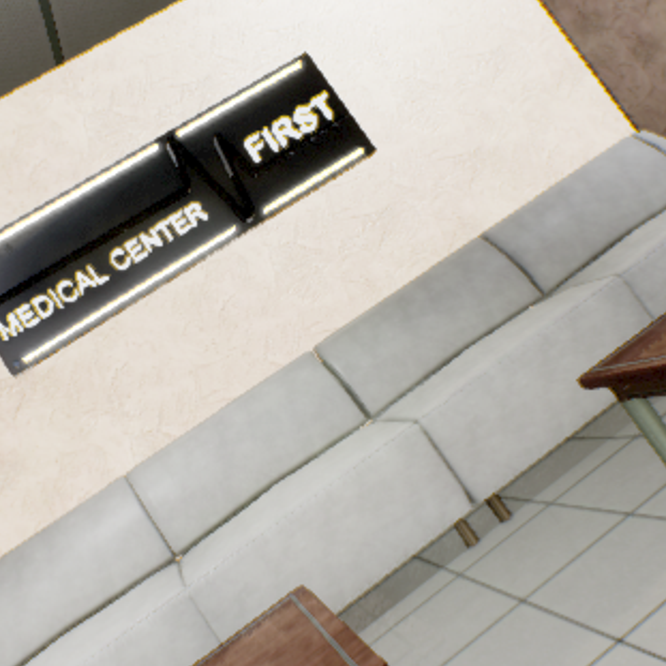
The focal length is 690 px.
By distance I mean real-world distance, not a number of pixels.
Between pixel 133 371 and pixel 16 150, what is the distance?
1443mm

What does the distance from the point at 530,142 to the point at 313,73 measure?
4.67 ft

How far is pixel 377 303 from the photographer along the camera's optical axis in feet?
13.0

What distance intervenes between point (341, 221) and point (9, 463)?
2319 millimetres

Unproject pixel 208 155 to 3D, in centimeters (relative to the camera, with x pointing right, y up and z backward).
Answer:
(-74, 103, -393)

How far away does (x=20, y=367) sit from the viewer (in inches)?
137

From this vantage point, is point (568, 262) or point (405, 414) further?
point (568, 262)

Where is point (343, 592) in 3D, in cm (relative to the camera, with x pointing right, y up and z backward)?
(3, -107, -286)

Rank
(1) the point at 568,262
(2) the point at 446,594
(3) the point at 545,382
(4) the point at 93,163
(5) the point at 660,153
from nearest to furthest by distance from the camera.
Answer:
(2) the point at 446,594
(3) the point at 545,382
(4) the point at 93,163
(1) the point at 568,262
(5) the point at 660,153

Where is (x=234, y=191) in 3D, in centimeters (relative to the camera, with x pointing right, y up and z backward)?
(-59, 82, -393)

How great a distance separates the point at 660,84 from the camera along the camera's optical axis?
15.8 ft

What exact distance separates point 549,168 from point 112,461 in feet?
10.4

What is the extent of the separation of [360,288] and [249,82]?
4.65ft

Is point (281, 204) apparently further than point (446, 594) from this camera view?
Yes

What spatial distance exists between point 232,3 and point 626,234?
8.90ft

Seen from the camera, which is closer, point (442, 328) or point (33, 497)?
point (33, 497)

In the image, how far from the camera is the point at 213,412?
3.74m

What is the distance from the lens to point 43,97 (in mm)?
3803

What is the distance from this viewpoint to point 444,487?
304 centimetres

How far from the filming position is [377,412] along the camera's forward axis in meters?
3.65

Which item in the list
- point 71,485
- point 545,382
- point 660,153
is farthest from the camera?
point 660,153

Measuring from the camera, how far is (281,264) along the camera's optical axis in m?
3.99

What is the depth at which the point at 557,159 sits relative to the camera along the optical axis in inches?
179
